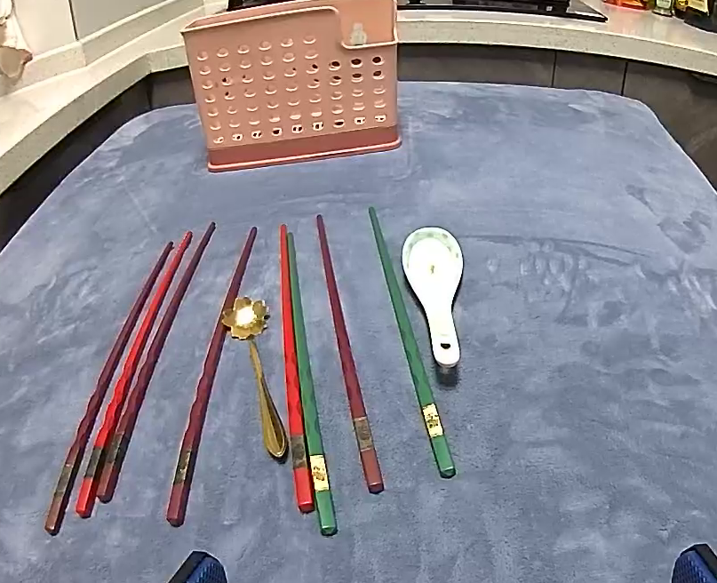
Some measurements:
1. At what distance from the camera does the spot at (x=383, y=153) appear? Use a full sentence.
The image puts the spot at (x=383, y=153) at a depth of 51.0 cm.
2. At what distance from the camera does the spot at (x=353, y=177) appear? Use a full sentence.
The image puts the spot at (x=353, y=177) at a depth of 47.5 cm.
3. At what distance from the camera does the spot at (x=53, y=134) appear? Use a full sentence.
The image puts the spot at (x=53, y=134) at a depth of 64.1 cm.
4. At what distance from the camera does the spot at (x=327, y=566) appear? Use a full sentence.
The image puts the spot at (x=327, y=566) at a depth of 21.2 cm.
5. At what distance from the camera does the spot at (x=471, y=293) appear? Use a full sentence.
The image puts the spot at (x=471, y=293) at a depth of 33.9 cm.
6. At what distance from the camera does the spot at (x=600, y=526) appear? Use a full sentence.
The image puts the spot at (x=600, y=526) at a depth of 20.8 cm.
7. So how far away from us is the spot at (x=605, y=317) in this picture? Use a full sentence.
Seen from the camera, the spot at (x=605, y=317) lies at a depth of 31.2 cm.
